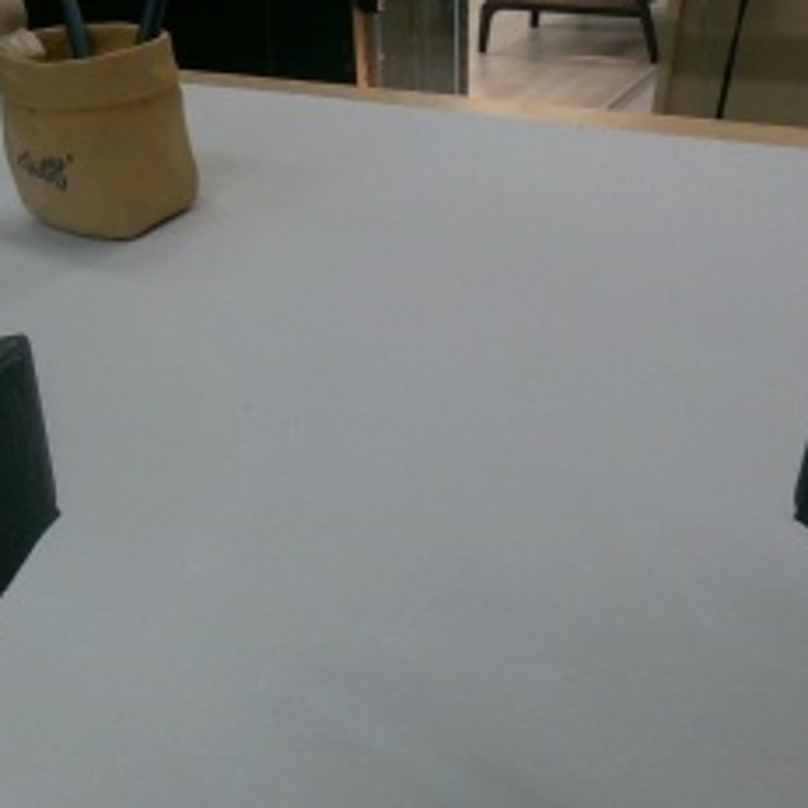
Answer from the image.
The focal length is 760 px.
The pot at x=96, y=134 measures three inches across.
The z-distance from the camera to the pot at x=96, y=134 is twelve inches.
